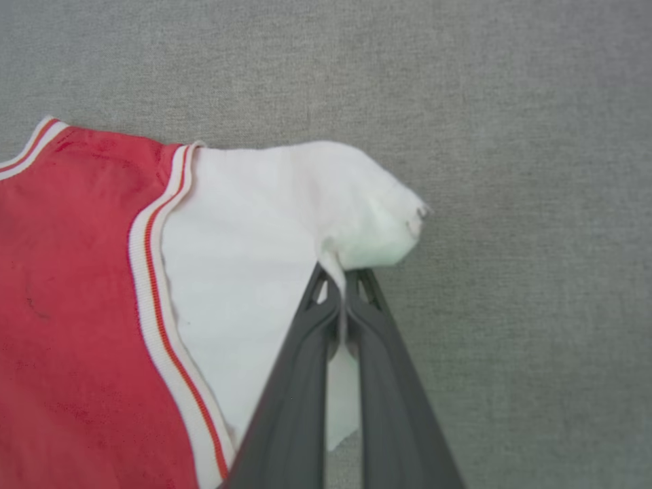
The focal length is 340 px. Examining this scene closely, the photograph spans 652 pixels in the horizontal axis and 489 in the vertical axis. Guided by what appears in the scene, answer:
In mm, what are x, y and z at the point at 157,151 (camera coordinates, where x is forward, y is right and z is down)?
(176, -89, -49)

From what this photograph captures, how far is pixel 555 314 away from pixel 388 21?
16.3 centimetres

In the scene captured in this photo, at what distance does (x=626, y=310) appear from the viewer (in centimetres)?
13.3

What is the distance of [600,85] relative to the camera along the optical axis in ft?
0.481

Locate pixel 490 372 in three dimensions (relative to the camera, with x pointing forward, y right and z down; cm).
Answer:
(14.0, 7.1, 5.5)

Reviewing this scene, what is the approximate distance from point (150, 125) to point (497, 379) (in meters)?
0.213

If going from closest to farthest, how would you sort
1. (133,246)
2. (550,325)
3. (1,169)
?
(550,325) < (133,246) < (1,169)

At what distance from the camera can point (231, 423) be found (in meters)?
0.141

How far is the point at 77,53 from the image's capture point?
0.203 m

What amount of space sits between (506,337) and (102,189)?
20.7cm

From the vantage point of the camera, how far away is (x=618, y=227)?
0.451 ft

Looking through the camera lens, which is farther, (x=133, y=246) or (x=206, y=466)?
(x=133, y=246)

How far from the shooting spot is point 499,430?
13.7cm

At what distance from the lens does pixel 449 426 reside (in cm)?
14.1

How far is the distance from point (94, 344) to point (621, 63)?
11.27 inches

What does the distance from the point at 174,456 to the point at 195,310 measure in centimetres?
6.4

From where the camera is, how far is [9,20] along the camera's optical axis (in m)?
0.226

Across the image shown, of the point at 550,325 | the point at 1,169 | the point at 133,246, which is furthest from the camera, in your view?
the point at 1,169

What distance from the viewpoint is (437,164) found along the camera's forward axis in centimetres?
15.2

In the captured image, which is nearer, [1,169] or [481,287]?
[481,287]

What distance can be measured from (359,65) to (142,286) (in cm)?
15.2

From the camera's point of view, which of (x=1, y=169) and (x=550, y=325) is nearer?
(x=550, y=325)

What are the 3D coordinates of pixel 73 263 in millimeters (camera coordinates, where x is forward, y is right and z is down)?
(167, -126, 9)
